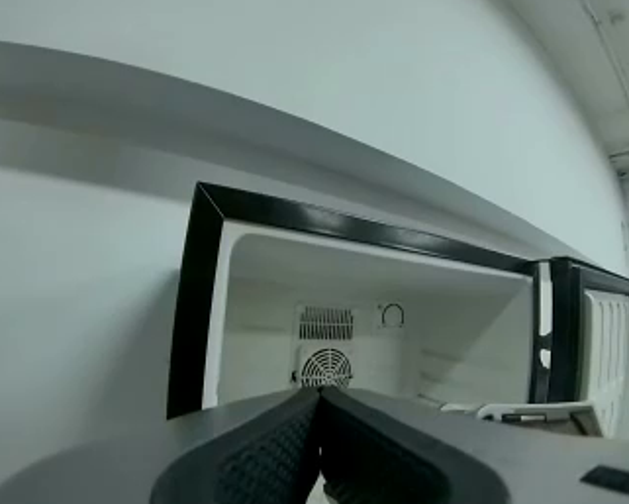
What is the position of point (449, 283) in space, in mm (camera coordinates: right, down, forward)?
(165, 39, 342)

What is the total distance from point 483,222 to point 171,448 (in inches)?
41.65

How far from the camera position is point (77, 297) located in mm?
389

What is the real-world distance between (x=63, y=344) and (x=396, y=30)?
3.234 feet

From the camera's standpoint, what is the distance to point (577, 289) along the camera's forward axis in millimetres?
285

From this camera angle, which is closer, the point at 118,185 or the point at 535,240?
the point at 118,185

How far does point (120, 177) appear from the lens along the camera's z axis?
0.440 metres

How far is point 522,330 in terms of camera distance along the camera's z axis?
0.324 meters

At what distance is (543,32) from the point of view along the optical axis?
147.4cm

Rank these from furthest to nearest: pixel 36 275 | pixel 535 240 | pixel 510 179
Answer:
pixel 535 240, pixel 510 179, pixel 36 275

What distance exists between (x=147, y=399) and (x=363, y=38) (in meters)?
0.837

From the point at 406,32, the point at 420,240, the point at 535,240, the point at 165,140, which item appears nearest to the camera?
the point at 420,240

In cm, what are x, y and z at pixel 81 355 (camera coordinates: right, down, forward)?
(-36.6, 16.5, 38.0)

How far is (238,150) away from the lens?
552 mm

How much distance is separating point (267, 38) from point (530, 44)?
76.34 inches

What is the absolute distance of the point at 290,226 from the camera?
20.3 cm

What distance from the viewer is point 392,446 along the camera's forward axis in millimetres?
71

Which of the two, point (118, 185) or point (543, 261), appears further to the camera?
point (118, 185)

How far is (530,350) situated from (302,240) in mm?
323

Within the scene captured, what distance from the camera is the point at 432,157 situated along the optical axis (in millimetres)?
632

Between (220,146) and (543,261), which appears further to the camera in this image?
(220,146)

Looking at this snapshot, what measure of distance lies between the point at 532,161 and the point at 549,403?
1.054m

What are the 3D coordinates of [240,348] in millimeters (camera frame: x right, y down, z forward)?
(-98, 127, 373)
